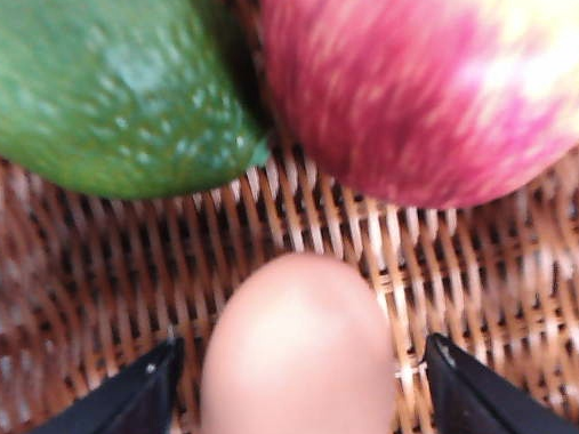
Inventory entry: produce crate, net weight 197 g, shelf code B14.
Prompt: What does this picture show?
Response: A close view of a brown woven wicker surface holding a green avocado, a red and yellow apple and a light brown egg, with two dark gripper fingers at the bottom edge.

Prompt: Do you think the point at (217, 305) or the egg at (297, 379) is closer to the camera?
Response: The egg at (297, 379)

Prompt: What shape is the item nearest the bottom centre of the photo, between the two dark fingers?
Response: It is oval, with a rounded top.

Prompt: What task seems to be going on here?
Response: The gripper seems to be reaching to pick up or set down an egg.

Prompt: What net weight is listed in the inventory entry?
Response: The listed net weight is 197 g.

